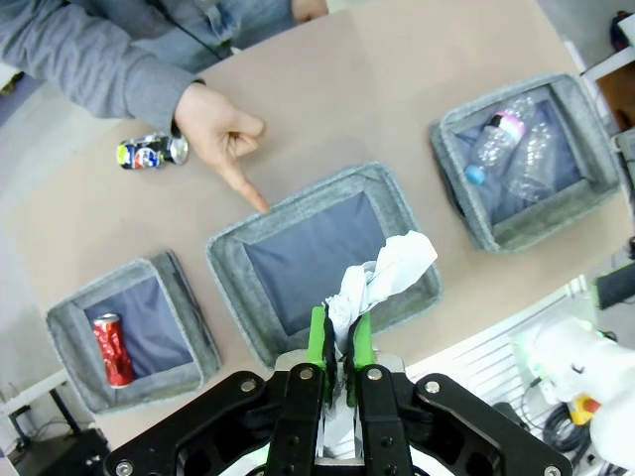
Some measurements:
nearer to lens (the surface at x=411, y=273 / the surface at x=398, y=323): surface at x=411, y=273
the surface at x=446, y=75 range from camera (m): 0.53
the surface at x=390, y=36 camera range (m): 0.53
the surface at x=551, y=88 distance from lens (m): 0.49
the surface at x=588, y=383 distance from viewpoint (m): 0.49
